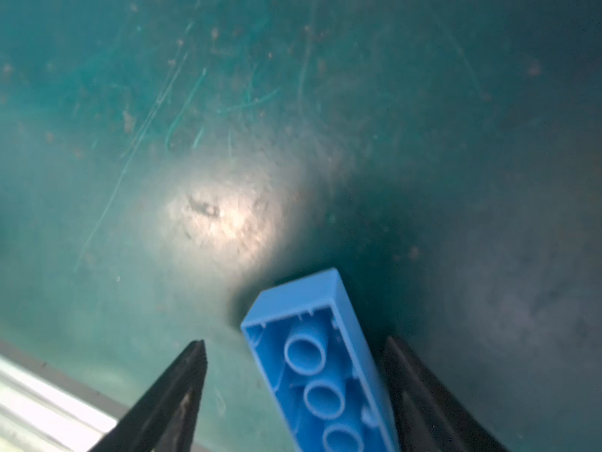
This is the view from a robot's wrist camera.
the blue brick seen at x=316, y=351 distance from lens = 3.3 inches
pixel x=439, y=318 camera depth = 3.7 inches
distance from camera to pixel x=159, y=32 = 3.3 inches
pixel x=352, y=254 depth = 3.7 inches
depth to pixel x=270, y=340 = 3.6 inches
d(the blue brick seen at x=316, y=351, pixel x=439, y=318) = 1.8 inches
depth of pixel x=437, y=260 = 3.5 inches
